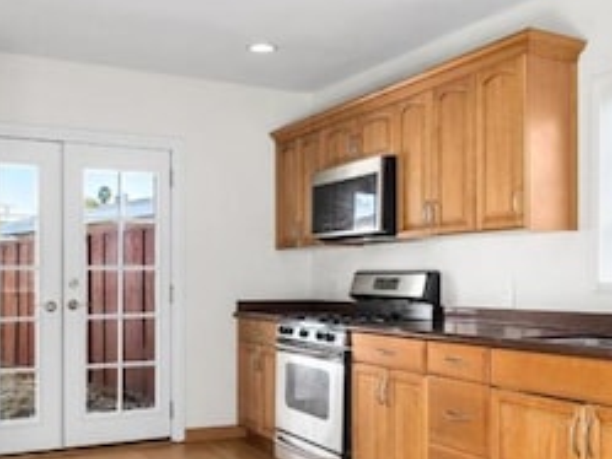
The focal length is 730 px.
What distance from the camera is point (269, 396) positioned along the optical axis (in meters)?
4.71

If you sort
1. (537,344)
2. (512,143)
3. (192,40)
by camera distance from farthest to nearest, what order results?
(192,40)
(512,143)
(537,344)

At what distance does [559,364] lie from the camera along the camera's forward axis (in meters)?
2.70

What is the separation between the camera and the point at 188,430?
5.01 meters

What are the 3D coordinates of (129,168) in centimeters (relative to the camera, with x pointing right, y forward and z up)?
(-121, 497, 41)

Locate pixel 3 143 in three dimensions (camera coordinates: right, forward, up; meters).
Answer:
(-1.91, 4.58, 0.53)

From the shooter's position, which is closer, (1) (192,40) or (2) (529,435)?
(2) (529,435)

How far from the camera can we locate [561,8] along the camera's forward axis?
366 centimetres

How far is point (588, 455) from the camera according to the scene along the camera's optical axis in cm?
256

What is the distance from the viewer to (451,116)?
3924 millimetres

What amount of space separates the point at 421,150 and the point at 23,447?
10.0 ft

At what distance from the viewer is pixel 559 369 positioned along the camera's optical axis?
270 cm

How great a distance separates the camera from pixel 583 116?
3.54 meters

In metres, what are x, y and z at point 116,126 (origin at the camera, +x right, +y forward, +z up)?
(-1.28, 4.92, 0.68)

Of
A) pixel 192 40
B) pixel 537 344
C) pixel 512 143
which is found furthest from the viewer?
pixel 192 40

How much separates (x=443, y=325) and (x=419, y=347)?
0.59 m

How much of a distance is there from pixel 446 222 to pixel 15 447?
9.80ft

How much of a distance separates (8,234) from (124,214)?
765 mm

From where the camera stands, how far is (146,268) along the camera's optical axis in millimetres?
4993

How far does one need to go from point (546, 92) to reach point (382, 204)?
45.3 inches

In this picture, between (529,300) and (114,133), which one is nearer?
(529,300)

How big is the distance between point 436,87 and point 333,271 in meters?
1.75

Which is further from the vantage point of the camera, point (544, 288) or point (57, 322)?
point (57, 322)
